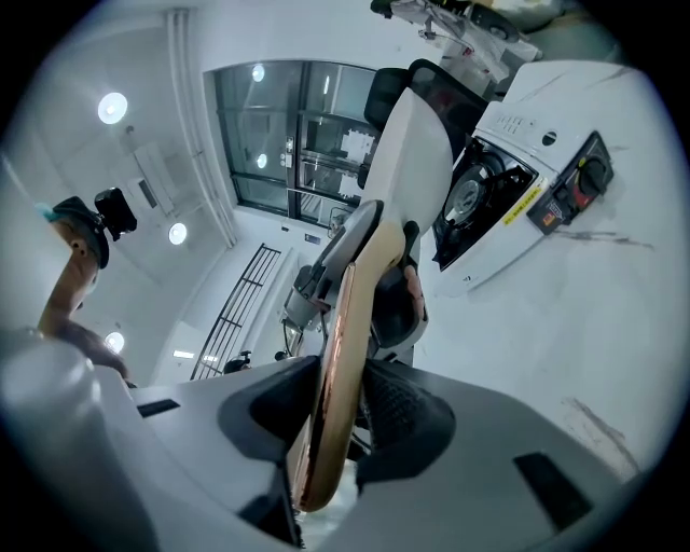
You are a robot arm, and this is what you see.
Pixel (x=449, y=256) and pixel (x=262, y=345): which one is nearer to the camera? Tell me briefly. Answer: Pixel (x=449, y=256), I think.
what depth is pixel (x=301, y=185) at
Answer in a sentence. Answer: That's 3.37 metres.
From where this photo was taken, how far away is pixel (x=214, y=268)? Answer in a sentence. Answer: That's 4.24 metres.
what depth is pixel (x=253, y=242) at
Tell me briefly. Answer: Roughly 5.00 metres from the viewpoint.
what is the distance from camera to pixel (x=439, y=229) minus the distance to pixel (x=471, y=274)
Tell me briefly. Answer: Approximately 0.07 metres.
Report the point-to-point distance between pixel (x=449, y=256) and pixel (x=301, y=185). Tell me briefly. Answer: Approximately 3.92 metres.
